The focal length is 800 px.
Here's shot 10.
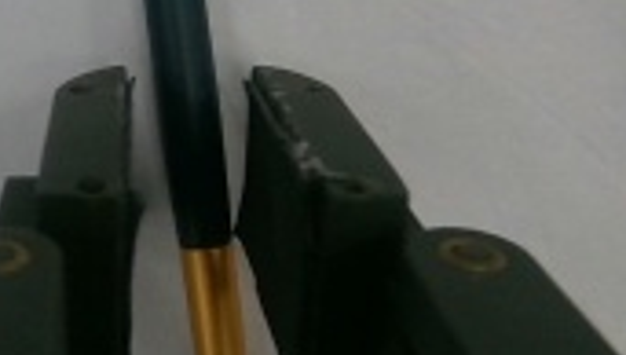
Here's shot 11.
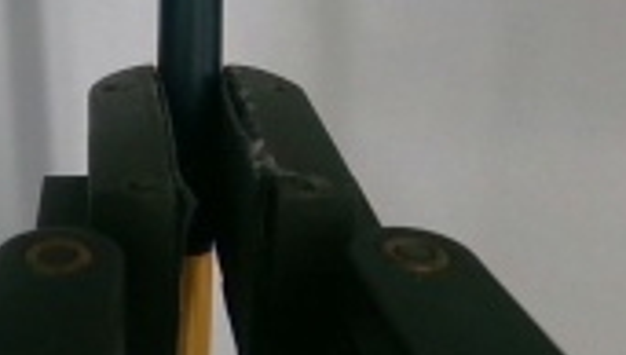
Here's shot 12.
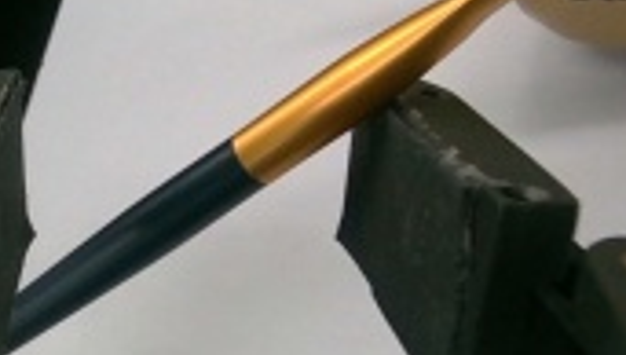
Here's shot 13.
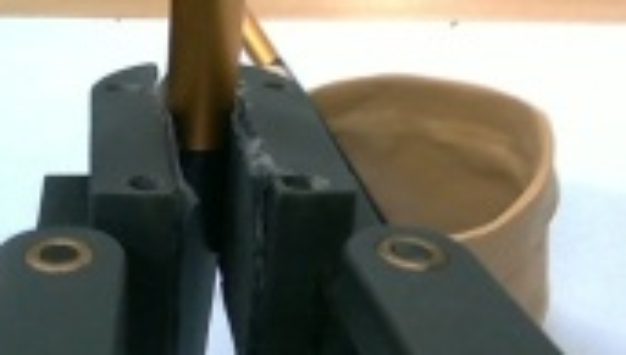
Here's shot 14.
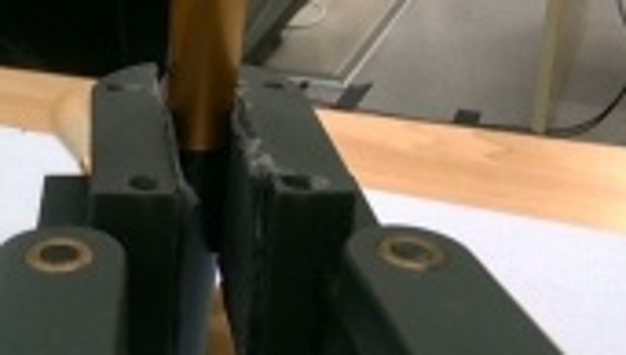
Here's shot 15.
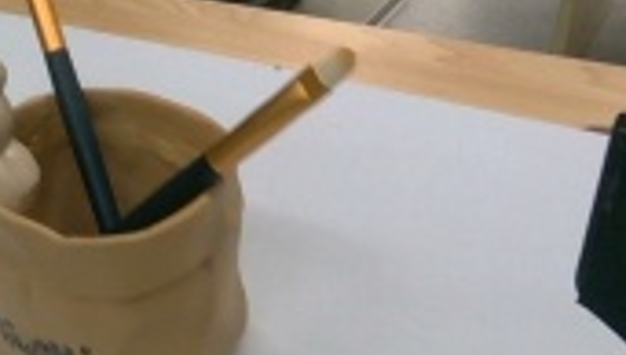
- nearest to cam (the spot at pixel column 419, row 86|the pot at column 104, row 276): pot at column 104, row 276
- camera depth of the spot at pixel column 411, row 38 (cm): 47.3
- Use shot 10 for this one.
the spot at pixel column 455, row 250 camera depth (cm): 7.2
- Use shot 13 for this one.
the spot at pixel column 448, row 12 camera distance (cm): 44.6
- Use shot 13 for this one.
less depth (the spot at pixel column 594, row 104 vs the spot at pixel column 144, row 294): spot at pixel column 144, row 294
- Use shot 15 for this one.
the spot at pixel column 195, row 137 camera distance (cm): 22.4
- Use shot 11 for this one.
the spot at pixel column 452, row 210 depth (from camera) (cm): 19.2
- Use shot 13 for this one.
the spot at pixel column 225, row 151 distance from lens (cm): 9.9
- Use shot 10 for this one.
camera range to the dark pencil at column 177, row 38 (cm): 9.8
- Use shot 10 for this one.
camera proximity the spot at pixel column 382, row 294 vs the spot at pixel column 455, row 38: spot at pixel column 382, row 294
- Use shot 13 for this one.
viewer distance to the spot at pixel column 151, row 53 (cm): 43.3
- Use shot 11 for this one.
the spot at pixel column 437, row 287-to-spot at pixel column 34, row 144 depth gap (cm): 8.8
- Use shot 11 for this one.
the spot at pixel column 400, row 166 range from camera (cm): 18.7
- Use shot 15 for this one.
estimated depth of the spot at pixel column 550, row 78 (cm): 43.3
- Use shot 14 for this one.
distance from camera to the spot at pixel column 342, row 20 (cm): 217.7
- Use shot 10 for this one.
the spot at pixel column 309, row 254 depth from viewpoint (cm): 7.4
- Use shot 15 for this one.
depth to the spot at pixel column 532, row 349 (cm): 25.9
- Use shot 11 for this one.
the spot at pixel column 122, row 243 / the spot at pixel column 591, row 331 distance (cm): 16.0
